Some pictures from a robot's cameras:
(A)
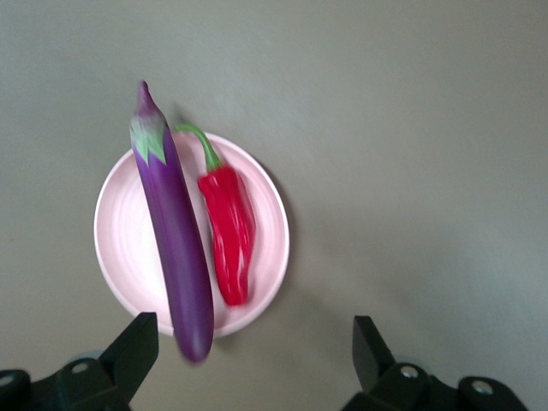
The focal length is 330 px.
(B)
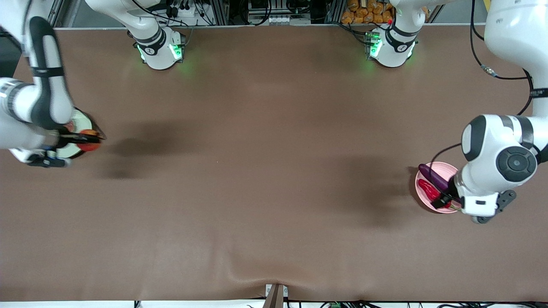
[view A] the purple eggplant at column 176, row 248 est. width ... 37mm
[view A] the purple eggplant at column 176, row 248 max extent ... 252mm
